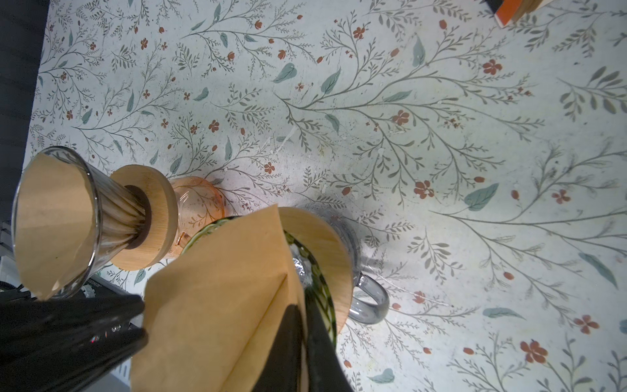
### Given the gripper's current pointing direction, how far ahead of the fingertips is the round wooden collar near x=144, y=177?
roughly 13.9 centimetres

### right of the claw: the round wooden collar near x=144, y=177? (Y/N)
N

